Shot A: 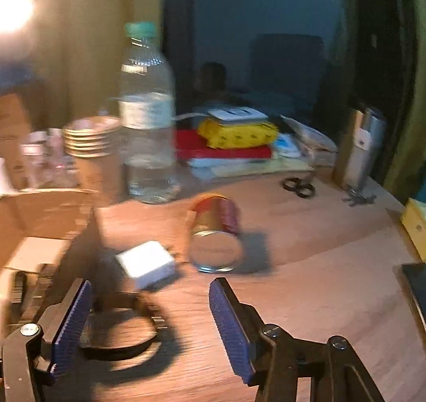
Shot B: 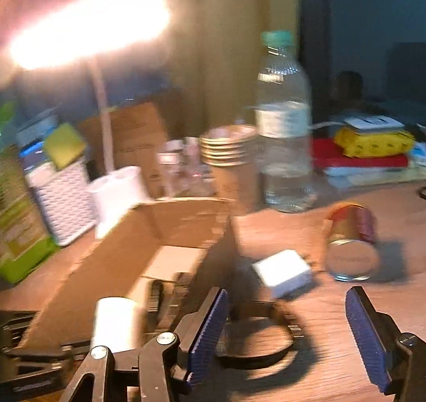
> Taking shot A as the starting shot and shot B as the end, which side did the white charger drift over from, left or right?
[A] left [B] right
[A]
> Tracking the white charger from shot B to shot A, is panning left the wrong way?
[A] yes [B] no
[B]
